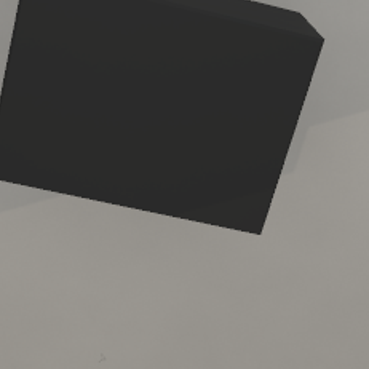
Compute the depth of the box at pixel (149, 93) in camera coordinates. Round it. Roughly 18 cm.
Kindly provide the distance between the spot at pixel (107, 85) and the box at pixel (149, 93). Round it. Roughly 1 cm.
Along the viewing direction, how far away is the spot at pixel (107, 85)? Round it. Roughly 18 cm.
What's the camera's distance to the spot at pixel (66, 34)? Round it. Roughly 18 cm.
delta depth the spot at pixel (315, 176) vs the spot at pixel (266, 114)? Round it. Roughly 4 cm.
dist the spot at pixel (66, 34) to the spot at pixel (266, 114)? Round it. Roughly 5 cm.
